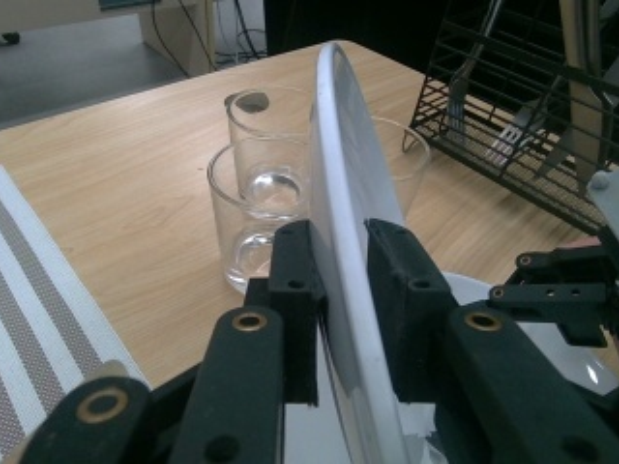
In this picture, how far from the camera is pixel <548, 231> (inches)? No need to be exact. roughly 14 in
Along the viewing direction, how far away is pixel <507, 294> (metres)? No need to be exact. roughly 0.20 m
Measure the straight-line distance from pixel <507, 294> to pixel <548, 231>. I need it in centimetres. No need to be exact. roughly 20 cm
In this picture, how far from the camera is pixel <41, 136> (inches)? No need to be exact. roughly 15 in
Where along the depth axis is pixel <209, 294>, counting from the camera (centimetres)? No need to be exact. roughly 28 cm
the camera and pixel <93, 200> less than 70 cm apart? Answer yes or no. yes
